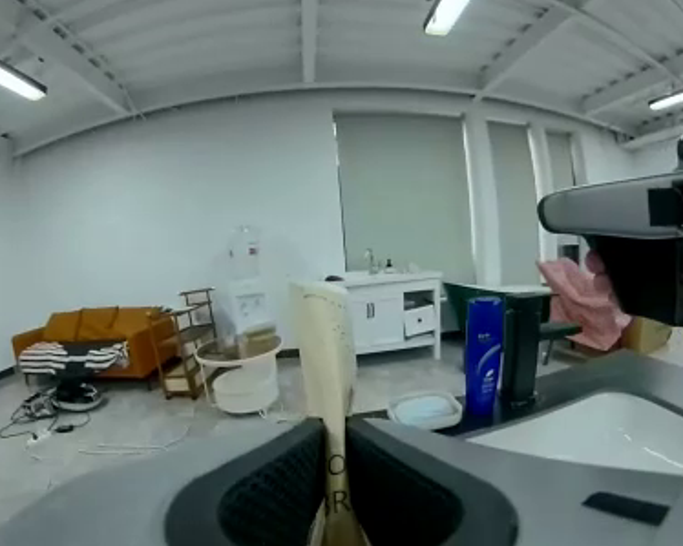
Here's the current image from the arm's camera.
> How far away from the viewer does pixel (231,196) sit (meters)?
2.651 m or so.
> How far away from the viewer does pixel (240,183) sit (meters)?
2.657 m or so.
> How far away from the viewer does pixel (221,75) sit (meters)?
2.334 m or so.
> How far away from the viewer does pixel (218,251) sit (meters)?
2.662 m or so.
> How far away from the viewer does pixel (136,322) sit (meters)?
2.280 m or so.
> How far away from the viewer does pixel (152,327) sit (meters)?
1.904 m or so.
